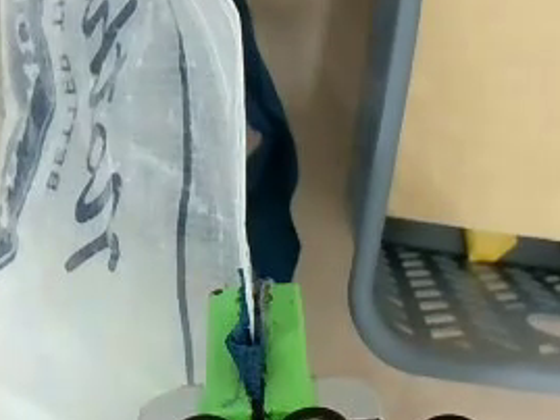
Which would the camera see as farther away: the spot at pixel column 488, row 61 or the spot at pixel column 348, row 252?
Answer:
spot at pixel column 348, row 252
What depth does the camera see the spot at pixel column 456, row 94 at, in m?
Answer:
0.287
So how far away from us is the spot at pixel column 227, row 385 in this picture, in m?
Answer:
0.116
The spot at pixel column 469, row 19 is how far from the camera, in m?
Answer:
0.284
